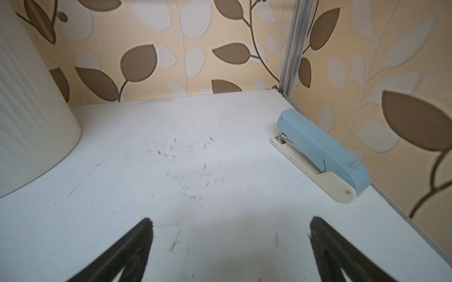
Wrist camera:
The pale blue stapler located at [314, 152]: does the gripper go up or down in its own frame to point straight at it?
down
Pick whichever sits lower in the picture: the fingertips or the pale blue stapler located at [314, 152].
the fingertips
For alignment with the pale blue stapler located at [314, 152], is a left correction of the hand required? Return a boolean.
false
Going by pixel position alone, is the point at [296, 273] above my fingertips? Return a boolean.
false
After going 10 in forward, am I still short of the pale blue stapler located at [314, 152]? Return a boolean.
false
